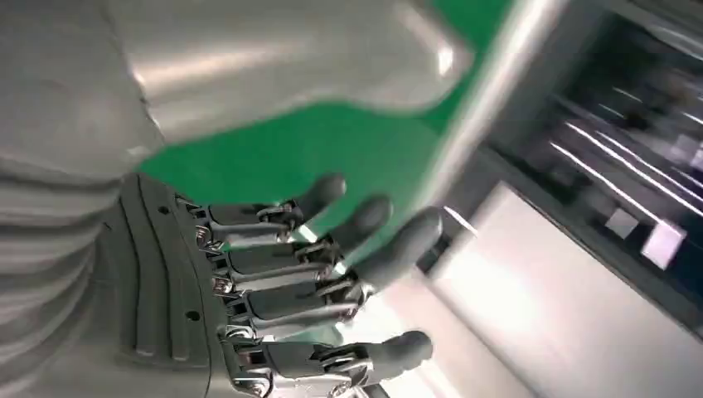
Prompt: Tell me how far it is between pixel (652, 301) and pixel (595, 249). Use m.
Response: Just about 0.5 m.

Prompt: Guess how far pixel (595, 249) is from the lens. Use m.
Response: Somewhere near 2.7 m.

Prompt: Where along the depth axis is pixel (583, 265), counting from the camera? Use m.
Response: That's 2.7 m.

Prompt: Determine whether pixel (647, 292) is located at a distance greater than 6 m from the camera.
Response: No

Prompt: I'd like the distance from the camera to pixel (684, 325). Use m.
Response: Roughly 2.4 m from the viewpoint.

